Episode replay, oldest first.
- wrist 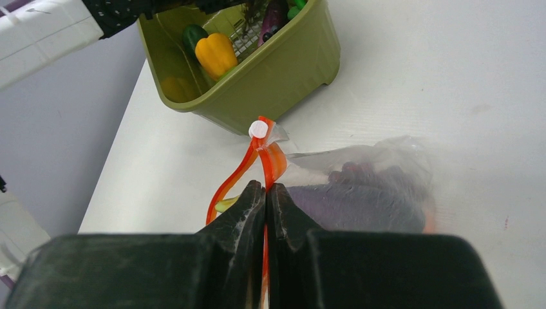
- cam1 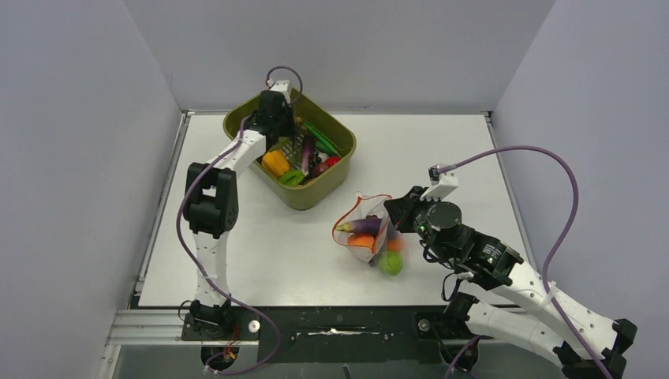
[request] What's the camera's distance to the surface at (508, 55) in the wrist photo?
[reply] 35.3 cm.
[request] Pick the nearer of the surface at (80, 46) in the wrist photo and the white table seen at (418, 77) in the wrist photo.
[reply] The surface at (80, 46) in the wrist photo.
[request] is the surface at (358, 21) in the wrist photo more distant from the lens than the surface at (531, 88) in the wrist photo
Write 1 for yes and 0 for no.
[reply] 1
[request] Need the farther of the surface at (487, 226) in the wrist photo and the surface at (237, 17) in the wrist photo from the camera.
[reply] The surface at (237, 17) in the wrist photo.
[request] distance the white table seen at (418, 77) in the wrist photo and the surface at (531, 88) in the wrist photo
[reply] 12.5 cm.
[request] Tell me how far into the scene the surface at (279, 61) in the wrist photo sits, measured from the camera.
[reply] 35.7 cm.
